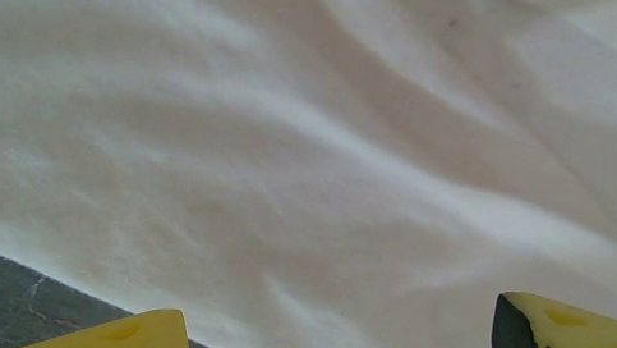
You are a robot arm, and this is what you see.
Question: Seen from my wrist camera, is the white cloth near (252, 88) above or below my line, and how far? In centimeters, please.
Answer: 2.7 cm up

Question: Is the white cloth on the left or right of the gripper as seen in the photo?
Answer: Left

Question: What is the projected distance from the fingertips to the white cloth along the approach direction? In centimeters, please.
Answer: Roughly 4.9 cm

